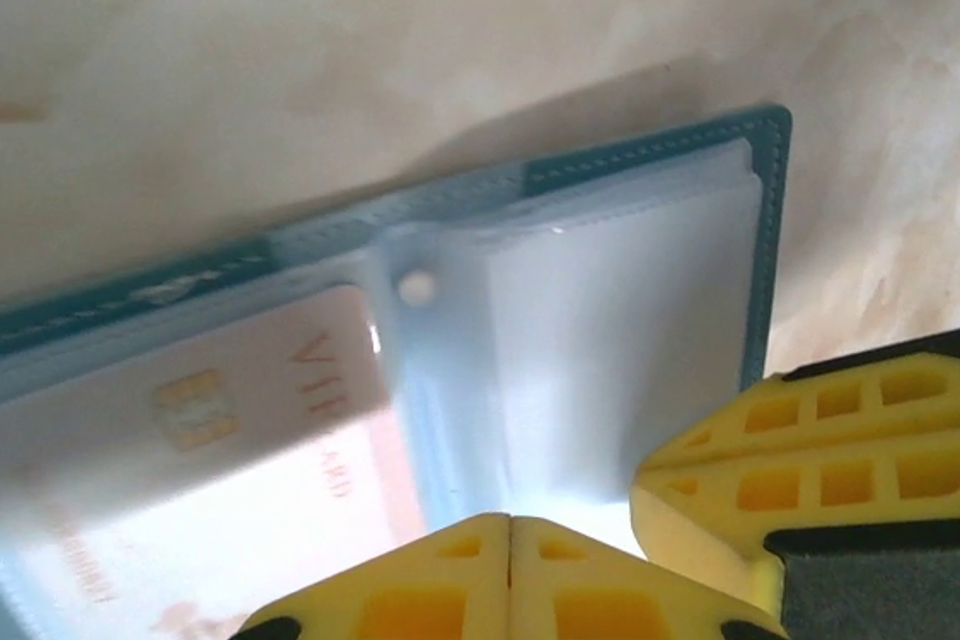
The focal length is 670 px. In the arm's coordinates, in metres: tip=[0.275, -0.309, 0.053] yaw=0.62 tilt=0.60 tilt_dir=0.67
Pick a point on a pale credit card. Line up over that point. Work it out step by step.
Pale credit card: at (261, 400)
Where the gripper would land: (414, 445)
Gap right in the picture ≈ -0.024 m
Gap up in the picture ≈ 0.017 m
Picture right, in the arm's axes = (cos(yaw), sin(yaw)) = (cos(0.62), sin(0.62)) = (0.814, 0.581)
Picture up, in the arm's axes = (-sin(yaw), cos(yaw)) = (-0.581, 0.814)
Move = gap right × picture right + gap up × picture up = -0.024 × (0.814, 0.581) + 0.017 × (-0.581, 0.814) = (-0.029, 0.000) m
New position = tip + move = (0.275, -0.309) + (-0.029, 0.000) = (0.246, -0.309) m
Distance to move = √((-0.029)² + 0.000²) = 0.029 m
Lined up already (within 0.02 m)? 0.029 ≥ 0.02, so no
